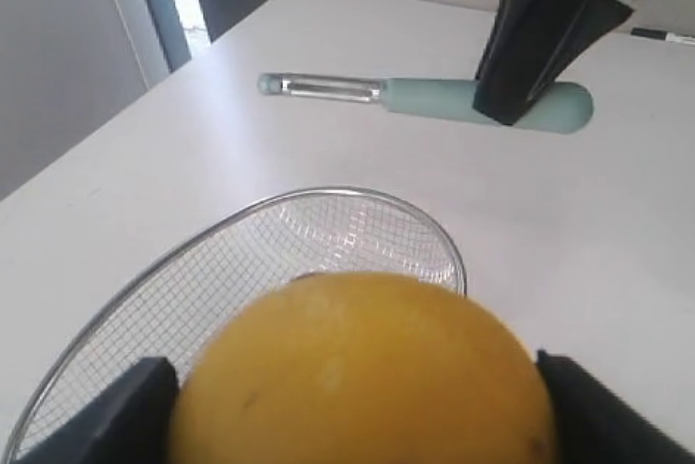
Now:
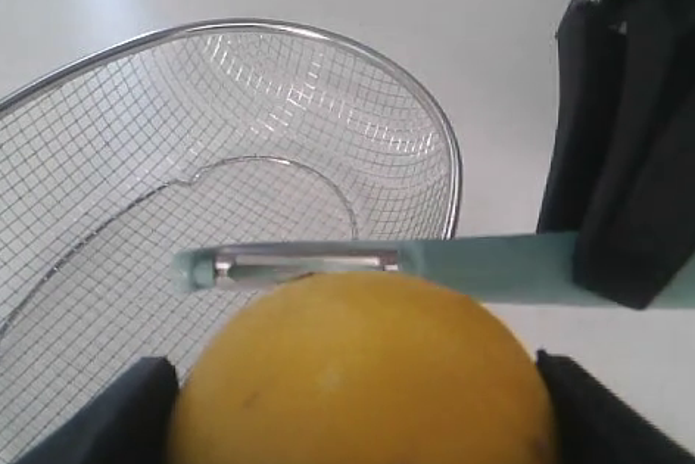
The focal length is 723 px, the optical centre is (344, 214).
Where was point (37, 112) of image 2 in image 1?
[168, 275]
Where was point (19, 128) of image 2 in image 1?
[152, 290]
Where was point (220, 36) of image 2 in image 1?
[286, 204]
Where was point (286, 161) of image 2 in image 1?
hidden
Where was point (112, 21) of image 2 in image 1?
[217, 193]
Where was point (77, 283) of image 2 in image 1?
hidden
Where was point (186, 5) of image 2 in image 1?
[270, 172]
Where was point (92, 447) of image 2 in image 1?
on the gripper
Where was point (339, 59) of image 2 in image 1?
[371, 210]
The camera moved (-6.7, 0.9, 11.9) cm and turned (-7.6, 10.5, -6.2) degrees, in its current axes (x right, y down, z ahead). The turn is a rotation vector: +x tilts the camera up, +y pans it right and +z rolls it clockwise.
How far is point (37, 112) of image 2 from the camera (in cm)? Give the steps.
In image 1: (168, 275)
Lens distortion: small
Corrected for the turn = (168, 275) rotated by (7.6, -10.5, 6.2) degrees = (19, 152)
Parallax in y = 152 - 112 = 40 px
Pixels from centre = 152 - 214 = -62 px
Depth = (focal length * move down - pixels from centre * move ahead) / parallax = (723 * 0.9 - (-62) * 11.9) / 40 = (650.7 - (-737.8)) / 40 = 1388.5 / 40 = 34.7 cm
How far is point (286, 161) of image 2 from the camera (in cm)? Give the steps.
In image 1: hidden, so can't triangulate
Estimated depth ≈ 40.7 cm
